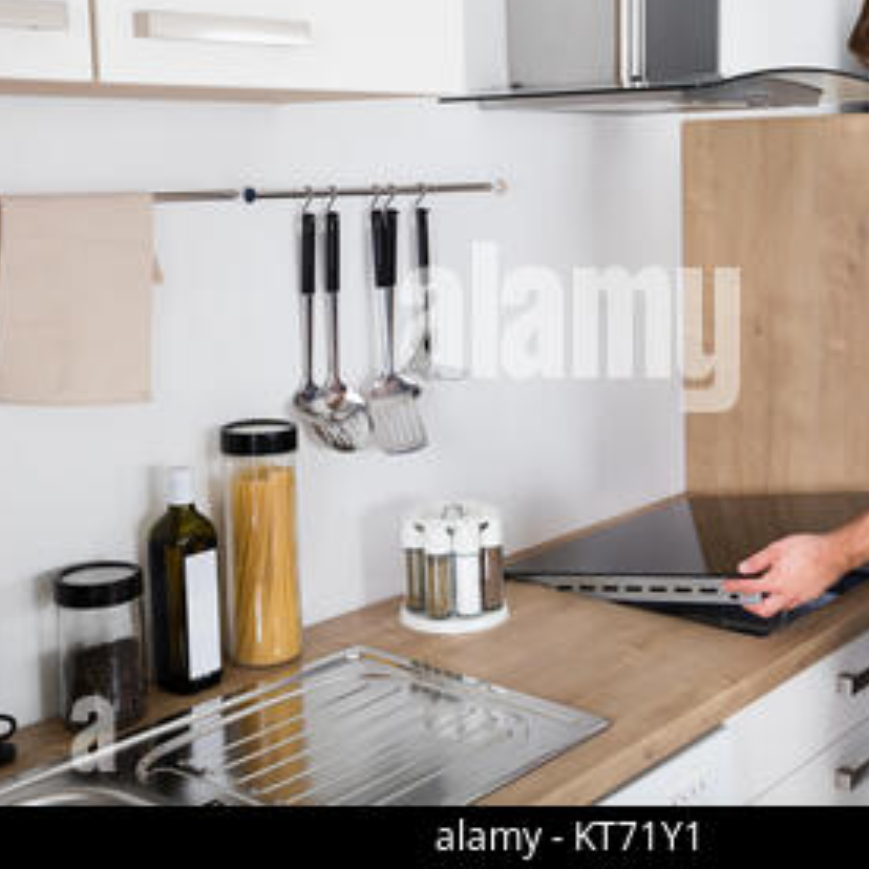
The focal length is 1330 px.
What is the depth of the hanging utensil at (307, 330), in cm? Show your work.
Edges: (307, 199), (306, 428)
Actual span ≈ 30.3 cm
Span in pixels = √((307 - 306)² + (428 - 199)²) = 229 px
Distance from the camera = focal length × actual span / span in pixels = 1330 × 30.3 / 229 = 176.0 cm
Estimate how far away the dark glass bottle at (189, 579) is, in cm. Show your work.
Edges: (178, 467), (187, 693)
Actual span ≈ 26.3 cm
Span in pixels = √((187 - 178)² + (693 - 467)²) = 226 px
Distance from the camera = focal length × actual span / span in pixels = 1330 × 26.3 / 226 = 154.8 cm
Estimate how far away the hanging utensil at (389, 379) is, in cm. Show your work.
Edges: (371, 209), (403, 454)
Actual span ≈ 34.9 cm
Span in pixels = √((403 - 371)² + (454 - 209)²) = 247 px
Distance from the camera = focal length × actual span / span in pixels = 1330 × 34.9 / 247 = 187.9 cm
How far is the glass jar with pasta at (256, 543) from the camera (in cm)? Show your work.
Edges: (258, 418), (262, 668)
Actual span ≈ 30.8 cm
Span in pixels = √((262 - 258)² + (668 - 418)²) = 250 px
Distance from the camera = focal length × actual span / span in pixels = 1330 × 30.8 / 250 = 163.9 cm
